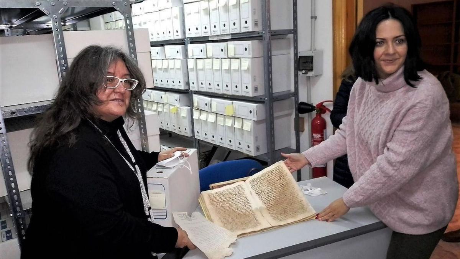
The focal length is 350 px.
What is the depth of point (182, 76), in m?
3.23
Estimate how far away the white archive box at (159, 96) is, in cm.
361.9
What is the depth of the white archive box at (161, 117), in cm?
368.9
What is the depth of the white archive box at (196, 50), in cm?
295.3
